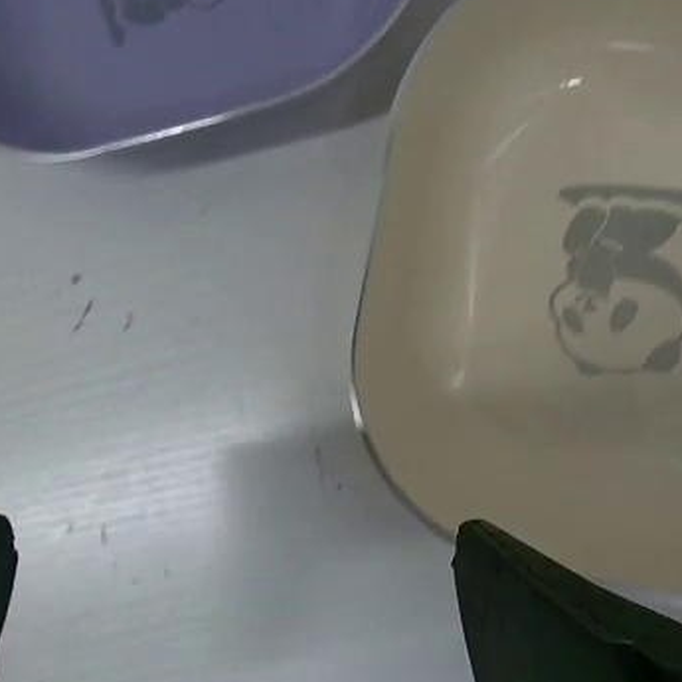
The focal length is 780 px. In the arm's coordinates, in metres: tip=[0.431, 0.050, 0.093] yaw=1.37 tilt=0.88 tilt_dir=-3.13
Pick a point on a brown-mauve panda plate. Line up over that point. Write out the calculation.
Brown-mauve panda plate: at (619, 325)
Spot straight below the gripper: (307, 501)
Error right in the picture ≈ 0.082 m
Error up in the picture ≈ 0.048 m
Picture right, in the arm's axes = (cos(yaw), sin(yaw)) = (cos(1.37), sin(1.37)) = (0.199, 0.980)
Picture up, in the arm's axes = (-sin(yaw), cos(yaw)) = (-0.980, 0.199)
Move = error right × picture right + error up × picture up = 0.082 × (0.199, 0.980) + 0.048 × (-0.980, 0.199) = (-0.031, 0.090) m
Goal = tip + move = (0.431, 0.050) + (-0.031, 0.090) = (0.400, 0.140) m
Length of the move = √((-0.031)² + 0.090²) = 0.095 m
Lined up already (within 0.02 m)? 0.095 ≥ 0.02, so no
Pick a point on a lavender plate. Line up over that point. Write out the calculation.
Lavender plate: at (60, 62)
Spot straight below the gripper: (307, 501)
Error right in the picture ≈ -0.076 m
Error up in the picture ≈ 0.131 m
Picture right, in the arm's axes = (cos(yaw), sin(yaw)) = (cos(1.37), sin(1.37)) = (0.199, 0.980)
Picture up, in the arm's axes = (-sin(yaw), cos(yaw)) = (-0.980, 0.199)
Move = error right × picture right + error up × picture up = -0.076 × (0.199, 0.980) + 0.131 × (-0.980, 0.199) = (-0.144, -0.048) m
Goal = tip + move = (0.431, 0.050) + (-0.144, -0.048) = (0.287, 0.002) m
Length of the move = √((-0.144)² + (-0.048)²) = 0.152 m
Lined up already (within 0.02 m)? 0.152 ≥ 0.02, so no
